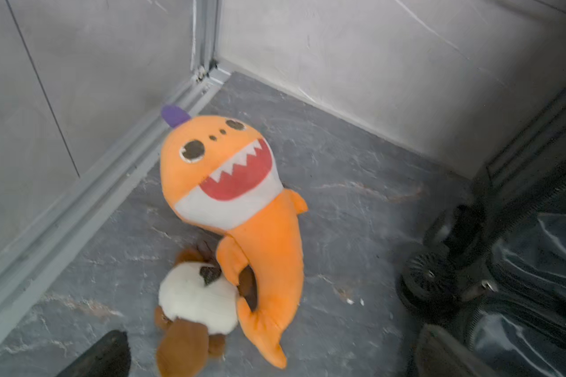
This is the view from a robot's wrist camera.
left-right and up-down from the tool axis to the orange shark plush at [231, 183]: 3.8 centimetres to the left, then 3.4 centimetres down
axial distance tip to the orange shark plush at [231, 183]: 17.7 centimetres
